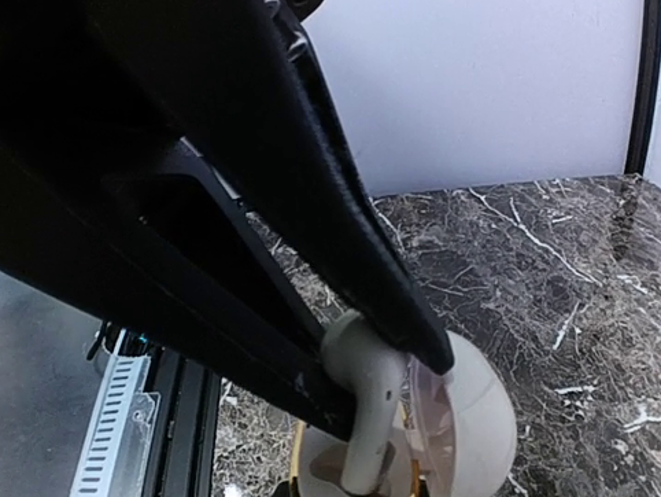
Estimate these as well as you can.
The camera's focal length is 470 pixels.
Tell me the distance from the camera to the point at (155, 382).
The image puts the point at (155, 382) at a depth of 42.3cm.

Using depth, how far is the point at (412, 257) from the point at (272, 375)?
Straight-line distance, the point at (412, 257) to the point at (272, 375): 51.6cm.

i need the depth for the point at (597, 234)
From the lens, the point at (597, 234) is about 57.4cm away.

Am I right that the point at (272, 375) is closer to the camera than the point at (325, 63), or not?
yes

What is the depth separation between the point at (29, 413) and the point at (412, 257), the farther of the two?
The camera's distance to the point at (412, 257) is greater than its distance to the point at (29, 413) by 18.1cm.

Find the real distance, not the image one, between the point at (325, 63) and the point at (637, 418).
Measured point to point, the point at (325, 63) and the point at (637, 418) are 59.2cm apart.

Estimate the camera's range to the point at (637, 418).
The camera's distance to the point at (637, 418) comes out to 32.5cm.

